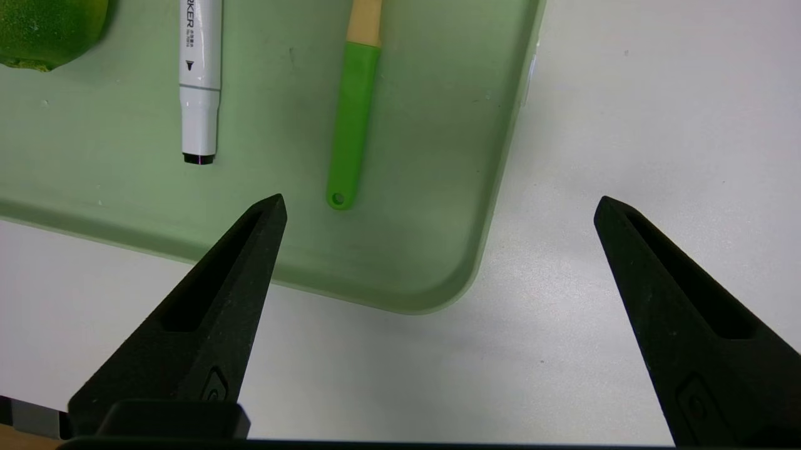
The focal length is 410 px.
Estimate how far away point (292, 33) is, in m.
0.19
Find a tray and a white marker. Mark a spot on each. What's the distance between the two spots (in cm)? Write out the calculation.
Tray: pixel (98, 180), depth: about 22.4 cm
White marker: pixel (196, 38), depth: about 18.1 cm
Gap in the image plane: about 9.7 cm
Depth gap = 22.4 - 18.1 = 4.3 cm
Distance = sqrt(gap in the image plane^2 + depth gap^2) = sqrt(9.7^2 + 4.3^2) = 10.6 cm
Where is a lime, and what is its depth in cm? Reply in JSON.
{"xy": [51, 29], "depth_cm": 16.5}
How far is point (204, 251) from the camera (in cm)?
22.6
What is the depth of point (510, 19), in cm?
17.7
